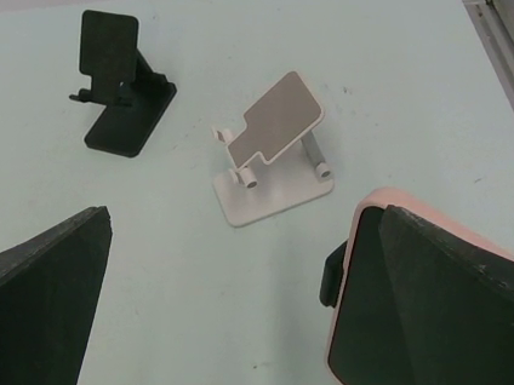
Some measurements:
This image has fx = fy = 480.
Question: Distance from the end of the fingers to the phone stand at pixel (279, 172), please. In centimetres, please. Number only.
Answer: 33.8

